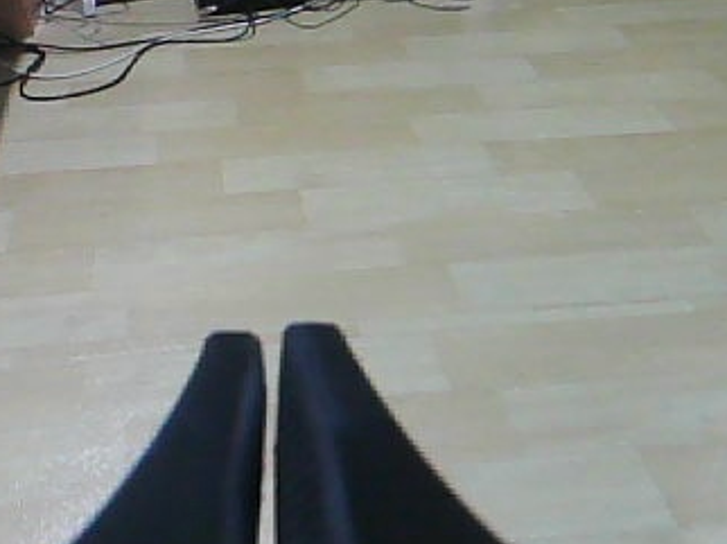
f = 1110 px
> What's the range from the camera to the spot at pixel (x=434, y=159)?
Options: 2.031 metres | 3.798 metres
2.031 metres
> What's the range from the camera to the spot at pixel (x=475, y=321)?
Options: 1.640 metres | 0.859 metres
1.640 metres
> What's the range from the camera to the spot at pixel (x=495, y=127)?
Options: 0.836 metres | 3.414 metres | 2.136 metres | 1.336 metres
2.136 metres
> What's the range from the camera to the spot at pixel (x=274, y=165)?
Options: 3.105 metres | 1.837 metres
1.837 metres
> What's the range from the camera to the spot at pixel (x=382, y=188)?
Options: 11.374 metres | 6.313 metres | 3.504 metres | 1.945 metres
1.945 metres
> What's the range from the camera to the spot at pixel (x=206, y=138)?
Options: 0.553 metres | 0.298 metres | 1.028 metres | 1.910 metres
1.910 metres
